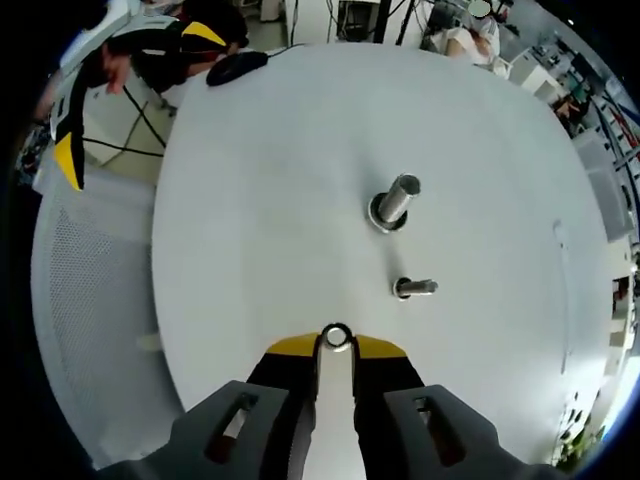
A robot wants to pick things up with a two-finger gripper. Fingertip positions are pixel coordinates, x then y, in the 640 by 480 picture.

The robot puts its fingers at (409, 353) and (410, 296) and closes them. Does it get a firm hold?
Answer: No

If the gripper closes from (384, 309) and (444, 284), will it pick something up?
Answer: Yes

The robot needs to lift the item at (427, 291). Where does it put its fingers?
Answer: [[406, 252], [422, 321]]

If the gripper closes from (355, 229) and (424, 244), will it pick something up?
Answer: No

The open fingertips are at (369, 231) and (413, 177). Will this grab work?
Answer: Yes

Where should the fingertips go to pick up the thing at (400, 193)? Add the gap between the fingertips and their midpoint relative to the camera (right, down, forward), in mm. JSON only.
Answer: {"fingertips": [[364, 197], [421, 210]], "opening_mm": 48, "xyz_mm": [52, -32, 157]}

